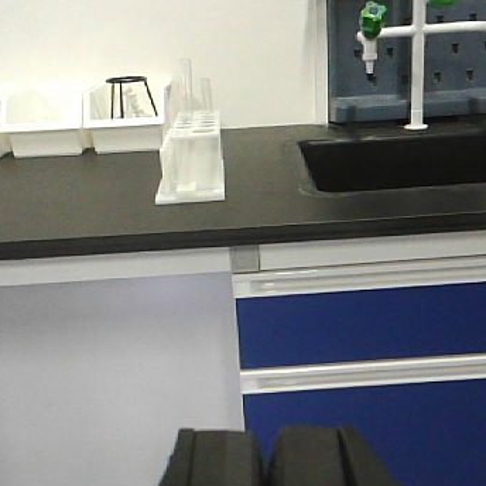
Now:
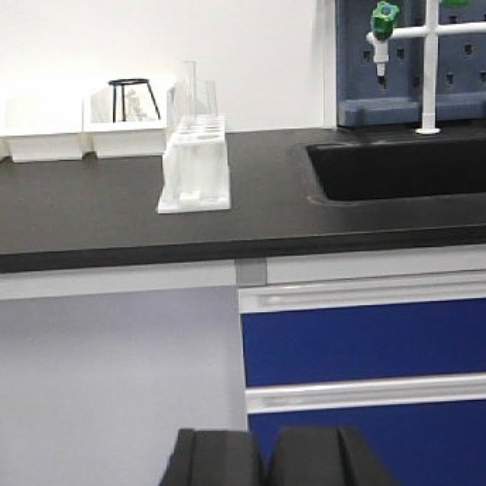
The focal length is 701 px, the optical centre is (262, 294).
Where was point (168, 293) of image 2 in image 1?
[166, 283]
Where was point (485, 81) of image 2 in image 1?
[471, 78]
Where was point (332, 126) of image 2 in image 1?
[324, 122]
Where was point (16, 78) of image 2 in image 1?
[17, 76]
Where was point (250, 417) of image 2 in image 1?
[245, 397]
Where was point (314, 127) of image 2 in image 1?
[306, 124]
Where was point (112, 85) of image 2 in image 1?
[110, 83]
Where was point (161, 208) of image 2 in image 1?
[159, 199]
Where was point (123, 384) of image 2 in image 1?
[122, 372]
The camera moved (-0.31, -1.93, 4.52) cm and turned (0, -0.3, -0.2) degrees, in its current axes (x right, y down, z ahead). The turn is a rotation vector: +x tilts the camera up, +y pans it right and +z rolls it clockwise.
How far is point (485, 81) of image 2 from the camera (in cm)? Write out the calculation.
Same point in image 1: (471, 78)
Lens distortion: small
With the camera's turn undone = (471, 78) rotated by (0, 0.3, 0.2) degrees = (476, 78)
Parallax in x = 476 - 485 = -9 px, too small to triangulate
Estimated depth ≈ 148.6 cm
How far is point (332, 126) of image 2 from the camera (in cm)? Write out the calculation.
Same point in image 1: (324, 122)
Lens distortion: small
With the camera's turn undone = (324, 122) rotated by (0, 0.3, 0.2) degrees = (328, 122)
Parallax in x = 328 - 332 = -4 px, too small to triangulate
Estimated depth ≈ 151.9 cm
